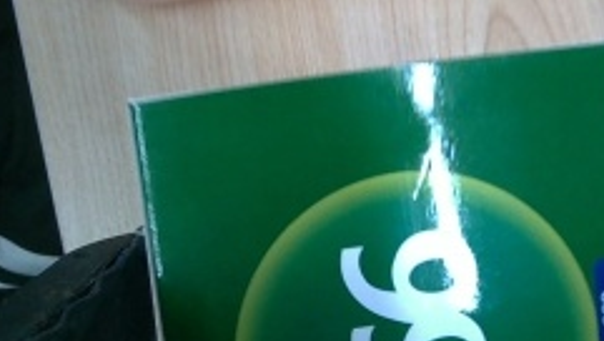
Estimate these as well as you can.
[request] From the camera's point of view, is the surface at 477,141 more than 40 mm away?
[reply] yes
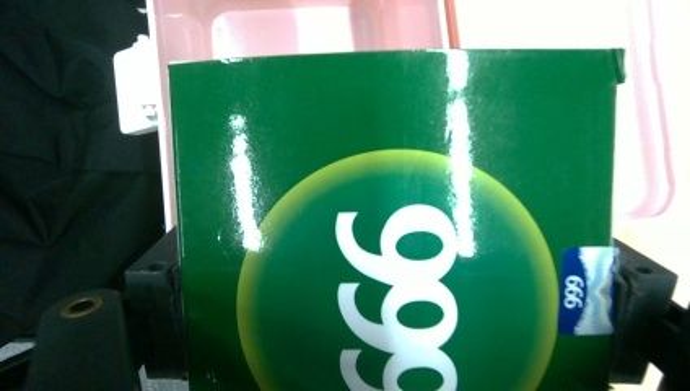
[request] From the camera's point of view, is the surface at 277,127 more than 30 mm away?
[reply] yes
